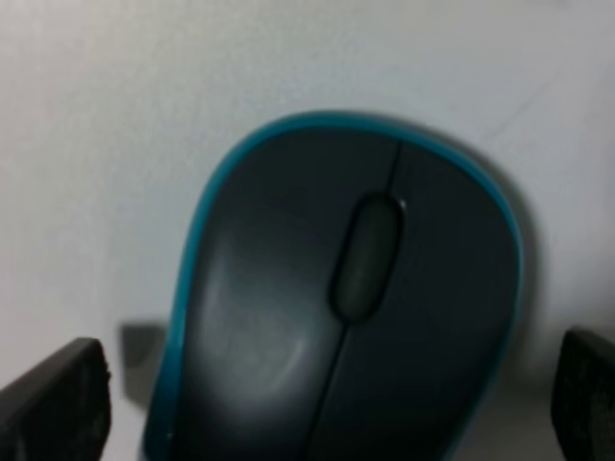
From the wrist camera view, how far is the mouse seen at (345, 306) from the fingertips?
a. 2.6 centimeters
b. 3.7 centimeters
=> b.
